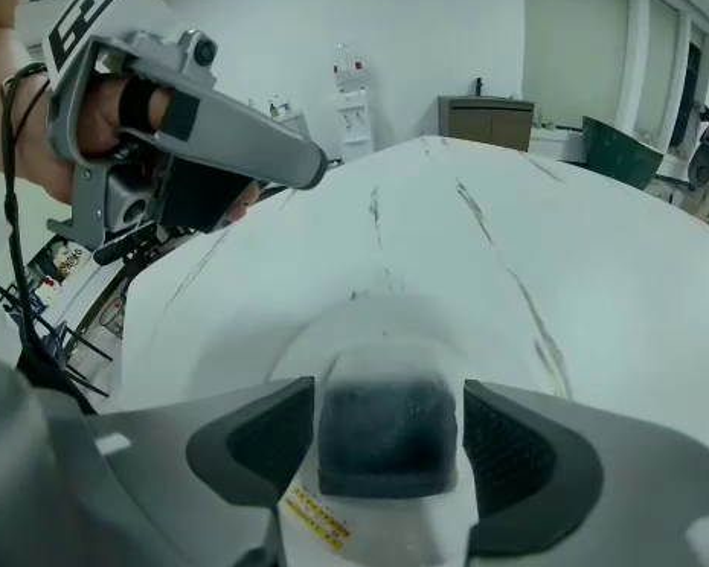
[request] In terms of distance to the camera, which is greater: the spot at pixel (256,166) or the spot at pixel (334,241)?
[reply] The spot at pixel (334,241).
[request] Which one is farther, camera-wise: the spot at pixel (592,348) or the spot at pixel (540,131)?
[reply] The spot at pixel (540,131).
[request] Which sits in front relative to the camera, the spot at pixel (253,83) or the spot at pixel (189,361)?
[reply] The spot at pixel (189,361).
